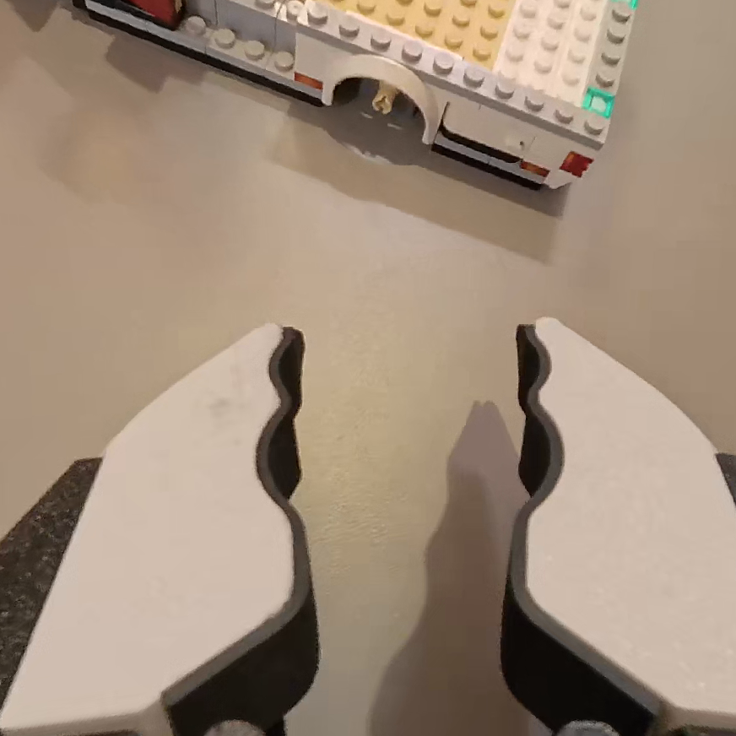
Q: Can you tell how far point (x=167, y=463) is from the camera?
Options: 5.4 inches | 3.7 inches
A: 3.7 inches
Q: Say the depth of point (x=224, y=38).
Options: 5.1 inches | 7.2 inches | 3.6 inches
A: 7.2 inches
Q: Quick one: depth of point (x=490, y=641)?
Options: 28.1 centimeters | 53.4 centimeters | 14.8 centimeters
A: 14.8 centimeters
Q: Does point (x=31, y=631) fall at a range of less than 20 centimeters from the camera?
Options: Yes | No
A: Yes
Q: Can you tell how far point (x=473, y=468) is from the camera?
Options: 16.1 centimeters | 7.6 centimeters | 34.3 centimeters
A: 16.1 centimeters
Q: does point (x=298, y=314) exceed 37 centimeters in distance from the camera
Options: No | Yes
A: No
